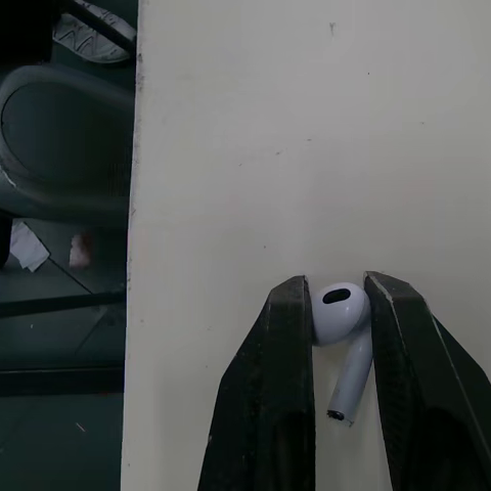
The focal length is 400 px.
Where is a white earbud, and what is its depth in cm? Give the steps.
Pixel: (341, 306)
Edge pixels: (339, 283), (346, 422)
Span in pixels = sqrt((346 - 339)^2 + (422 - 283)^2) = 139 px
Physical span ≈ 3.2 cm
Distance from the camera = focal length * physical span / span in pixels = 400 * 3.2 / 139 = 9.2 cm
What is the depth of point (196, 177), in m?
0.11
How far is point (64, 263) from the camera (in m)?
0.83
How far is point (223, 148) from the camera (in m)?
0.11
